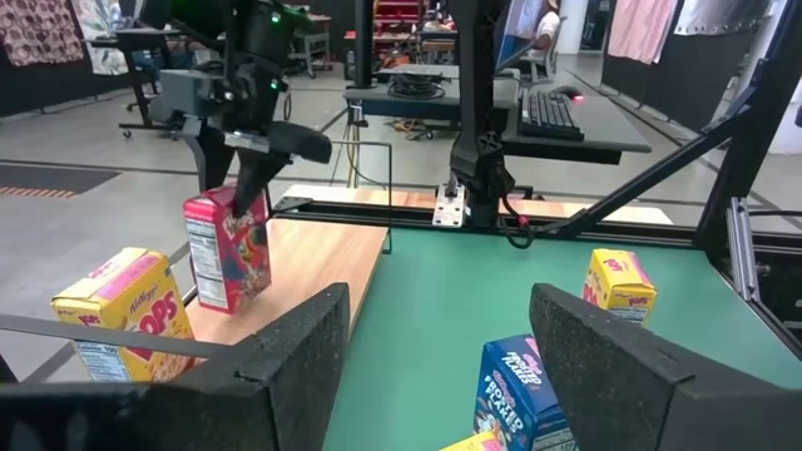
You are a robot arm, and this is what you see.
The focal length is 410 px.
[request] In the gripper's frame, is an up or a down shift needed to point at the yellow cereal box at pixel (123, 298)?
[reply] down
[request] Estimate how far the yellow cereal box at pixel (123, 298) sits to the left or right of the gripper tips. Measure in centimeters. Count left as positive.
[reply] +21.9
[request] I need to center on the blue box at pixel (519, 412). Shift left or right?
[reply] right
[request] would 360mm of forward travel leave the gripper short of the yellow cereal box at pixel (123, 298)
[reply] No
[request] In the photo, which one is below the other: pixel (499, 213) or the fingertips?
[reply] The fingertips
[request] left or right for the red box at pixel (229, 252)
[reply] left
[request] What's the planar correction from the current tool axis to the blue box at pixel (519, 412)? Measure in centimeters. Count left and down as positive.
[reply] [-6.8, +15.7]
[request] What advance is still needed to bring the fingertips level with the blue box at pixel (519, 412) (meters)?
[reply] 0.121
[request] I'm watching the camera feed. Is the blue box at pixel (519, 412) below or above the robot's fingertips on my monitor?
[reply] Below
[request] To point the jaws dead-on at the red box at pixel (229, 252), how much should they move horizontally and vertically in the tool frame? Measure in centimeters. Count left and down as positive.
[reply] [+19.2, +11.0]
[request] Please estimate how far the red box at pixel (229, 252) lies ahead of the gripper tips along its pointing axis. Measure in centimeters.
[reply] 28.8
